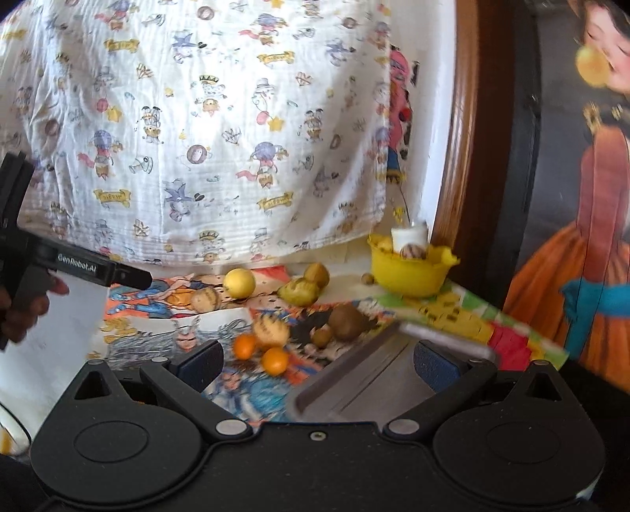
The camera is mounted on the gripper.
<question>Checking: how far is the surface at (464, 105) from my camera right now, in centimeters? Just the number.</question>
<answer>58.6</answer>
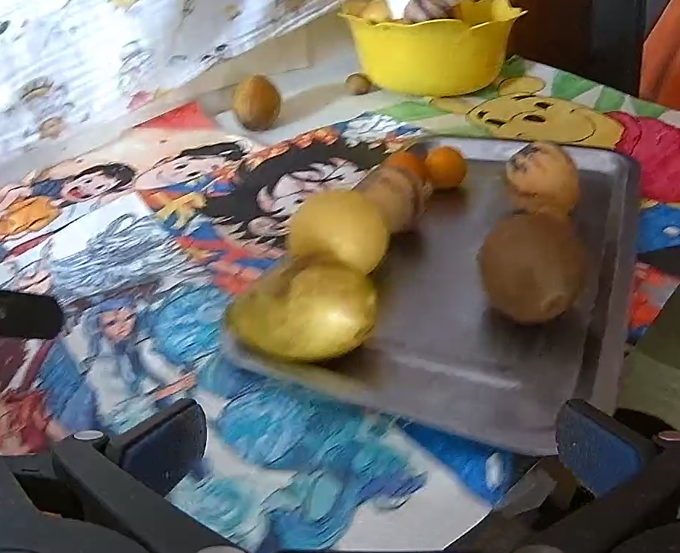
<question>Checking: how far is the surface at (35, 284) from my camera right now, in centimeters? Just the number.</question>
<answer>35.4</answer>
